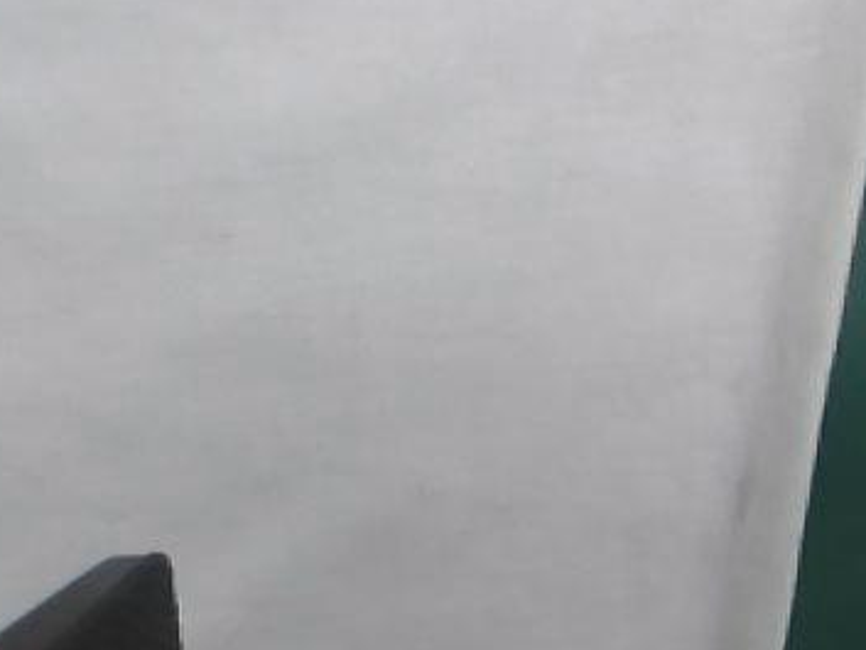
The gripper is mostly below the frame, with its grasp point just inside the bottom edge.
displacement to the shirt at (310, 280), fingertip origin, gripper axes
[mm] Format: JSON Positive means left and down and forward. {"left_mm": 39, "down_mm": -12, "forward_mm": 77}
You're looking through the wrist camera. How would you move to aim straight at the cover at (356, 329), in mm? Format: JSON Use signs: + is left and down. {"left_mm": 32, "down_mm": -4}
gripper pushed 200 mm where it points... still short of the cover at (356, 329)? Format: JSON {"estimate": false}
